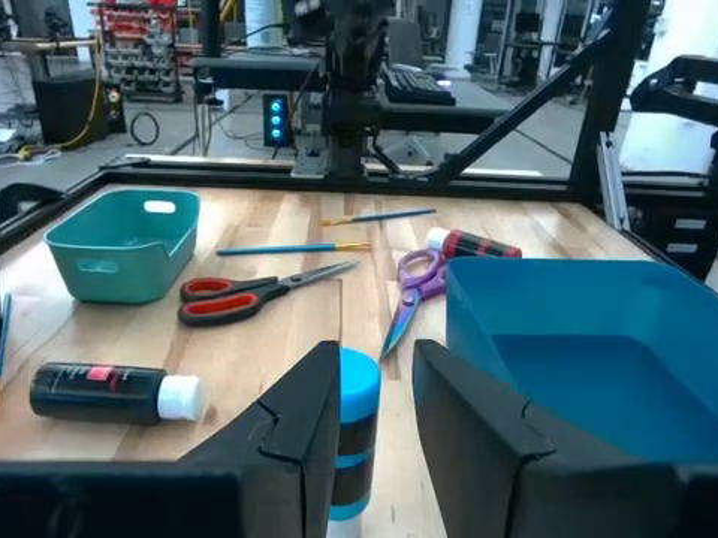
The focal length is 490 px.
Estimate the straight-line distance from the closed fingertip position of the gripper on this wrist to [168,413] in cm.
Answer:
22.3

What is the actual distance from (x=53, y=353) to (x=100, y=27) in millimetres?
5904

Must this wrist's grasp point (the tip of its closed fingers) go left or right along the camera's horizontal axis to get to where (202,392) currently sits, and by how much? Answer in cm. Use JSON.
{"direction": "left", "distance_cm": 10.6}

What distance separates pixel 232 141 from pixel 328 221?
12.622 feet

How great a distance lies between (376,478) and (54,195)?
0.542 meters

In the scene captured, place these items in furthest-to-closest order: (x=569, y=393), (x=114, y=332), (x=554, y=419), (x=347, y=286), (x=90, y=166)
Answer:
(x=90, y=166)
(x=347, y=286)
(x=114, y=332)
(x=569, y=393)
(x=554, y=419)

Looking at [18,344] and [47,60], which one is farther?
[47,60]

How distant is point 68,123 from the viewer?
421.4 centimetres

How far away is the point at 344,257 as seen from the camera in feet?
1.746

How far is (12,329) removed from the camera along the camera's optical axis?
0.372m

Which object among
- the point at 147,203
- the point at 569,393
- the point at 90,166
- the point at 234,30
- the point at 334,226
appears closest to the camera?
the point at 569,393

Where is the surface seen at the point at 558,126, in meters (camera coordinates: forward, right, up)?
(4.679, 1.881, 1.351)

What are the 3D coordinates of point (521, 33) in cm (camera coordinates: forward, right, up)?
(484.3, 158.7, 231.6)

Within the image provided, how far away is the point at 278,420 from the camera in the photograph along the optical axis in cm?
6.7

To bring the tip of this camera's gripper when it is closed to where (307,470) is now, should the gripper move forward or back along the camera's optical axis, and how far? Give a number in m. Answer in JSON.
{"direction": "back", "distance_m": 0.051}

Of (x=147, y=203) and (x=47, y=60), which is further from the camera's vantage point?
(x=47, y=60)

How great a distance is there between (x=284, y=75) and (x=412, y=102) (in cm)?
30.2

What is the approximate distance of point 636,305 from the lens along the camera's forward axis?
1.342 feet

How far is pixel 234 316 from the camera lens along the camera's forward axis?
402mm

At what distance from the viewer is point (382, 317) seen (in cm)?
42.5

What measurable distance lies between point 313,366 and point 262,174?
2.267ft

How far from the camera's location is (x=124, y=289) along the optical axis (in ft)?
1.314

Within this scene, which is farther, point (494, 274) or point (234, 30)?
point (234, 30)

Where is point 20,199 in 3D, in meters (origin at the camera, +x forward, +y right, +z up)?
(0.572, -0.418, 0.086)

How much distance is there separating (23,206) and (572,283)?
2.033ft

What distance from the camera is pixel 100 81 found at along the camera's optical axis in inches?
173.44

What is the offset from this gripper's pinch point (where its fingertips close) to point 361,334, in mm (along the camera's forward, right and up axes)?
(291, -3, -34)
